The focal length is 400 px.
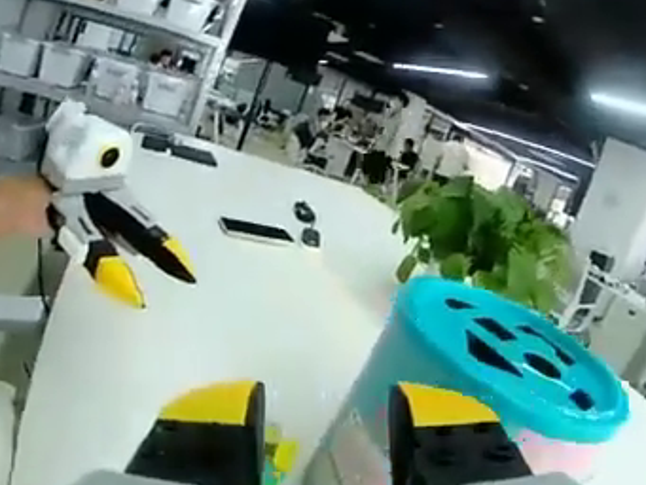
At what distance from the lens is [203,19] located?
207.8 centimetres

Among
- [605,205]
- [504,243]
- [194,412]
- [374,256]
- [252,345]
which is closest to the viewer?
[194,412]

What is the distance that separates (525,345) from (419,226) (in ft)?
1.492

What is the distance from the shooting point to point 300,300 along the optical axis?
0.655 metres

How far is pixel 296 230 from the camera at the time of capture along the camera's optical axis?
1.006 m

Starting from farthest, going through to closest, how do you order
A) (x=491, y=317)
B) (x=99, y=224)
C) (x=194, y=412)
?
(x=99, y=224) > (x=491, y=317) > (x=194, y=412)

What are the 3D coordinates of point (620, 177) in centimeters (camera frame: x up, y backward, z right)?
(82.7, -449.3, 429.3)

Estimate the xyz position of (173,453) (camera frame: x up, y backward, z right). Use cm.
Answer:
(-4.5, -7.0, -3.1)

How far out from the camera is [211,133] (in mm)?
5157

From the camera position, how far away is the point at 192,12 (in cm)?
202.4

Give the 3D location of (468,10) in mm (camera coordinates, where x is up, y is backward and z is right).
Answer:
(2304, -3317, 1502)

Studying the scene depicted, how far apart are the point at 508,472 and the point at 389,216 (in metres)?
1.637

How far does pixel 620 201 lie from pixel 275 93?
5866 millimetres

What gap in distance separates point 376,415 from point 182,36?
2.320 metres

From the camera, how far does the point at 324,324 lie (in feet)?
2.011

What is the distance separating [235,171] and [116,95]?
122.7 centimetres

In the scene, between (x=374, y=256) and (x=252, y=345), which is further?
(x=374, y=256)

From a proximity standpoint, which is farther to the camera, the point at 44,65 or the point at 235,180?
the point at 44,65

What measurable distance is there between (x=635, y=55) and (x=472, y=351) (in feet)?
12.115

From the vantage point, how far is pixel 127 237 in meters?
0.354

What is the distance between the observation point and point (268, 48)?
223.3 cm

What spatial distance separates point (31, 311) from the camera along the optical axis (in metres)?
0.424

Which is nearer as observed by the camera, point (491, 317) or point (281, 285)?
point (491, 317)
